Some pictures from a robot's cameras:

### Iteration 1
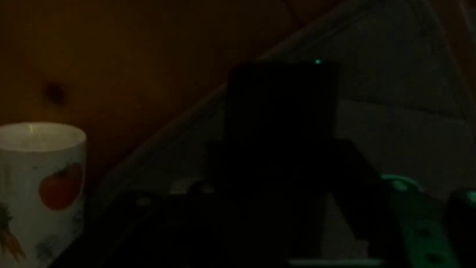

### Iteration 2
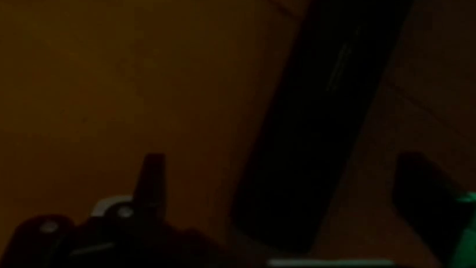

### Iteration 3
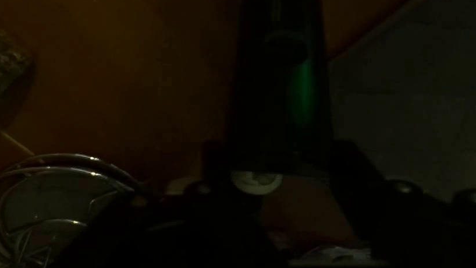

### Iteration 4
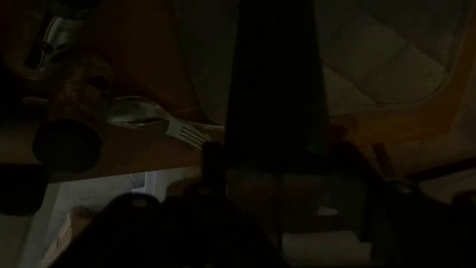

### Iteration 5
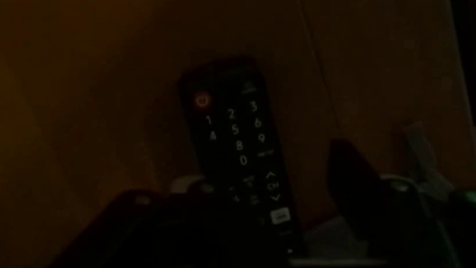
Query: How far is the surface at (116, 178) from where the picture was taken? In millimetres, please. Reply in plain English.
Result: Roughly 238 mm from the viewpoint.
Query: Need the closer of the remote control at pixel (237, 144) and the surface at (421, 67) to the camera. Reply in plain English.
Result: Pretty sure it's the remote control at pixel (237, 144).
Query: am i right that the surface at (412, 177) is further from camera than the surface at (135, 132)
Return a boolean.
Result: True
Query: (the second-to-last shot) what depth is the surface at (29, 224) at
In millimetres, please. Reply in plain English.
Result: 454 mm.
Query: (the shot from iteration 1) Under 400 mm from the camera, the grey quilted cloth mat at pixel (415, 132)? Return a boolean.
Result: True
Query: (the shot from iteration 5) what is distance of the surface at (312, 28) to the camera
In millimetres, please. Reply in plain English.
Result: Its depth is about 236 mm.
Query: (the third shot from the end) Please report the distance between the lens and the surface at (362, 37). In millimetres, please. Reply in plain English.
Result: Somewhere near 311 mm.
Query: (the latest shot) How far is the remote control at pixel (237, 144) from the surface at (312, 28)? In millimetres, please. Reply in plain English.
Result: The distance is about 79 mm.
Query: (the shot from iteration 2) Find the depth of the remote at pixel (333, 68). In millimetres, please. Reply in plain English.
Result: Somewhere near 202 mm.
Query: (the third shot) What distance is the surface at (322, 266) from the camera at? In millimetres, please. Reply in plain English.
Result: Depth: 99 mm.
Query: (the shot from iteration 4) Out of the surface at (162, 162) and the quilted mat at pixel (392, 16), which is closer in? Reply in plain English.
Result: The quilted mat at pixel (392, 16).
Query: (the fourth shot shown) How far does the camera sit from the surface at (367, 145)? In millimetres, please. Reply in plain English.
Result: The depth is 430 mm.
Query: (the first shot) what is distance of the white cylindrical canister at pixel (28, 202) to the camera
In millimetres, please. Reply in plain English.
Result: The camera is 166 mm from the white cylindrical canister at pixel (28, 202).
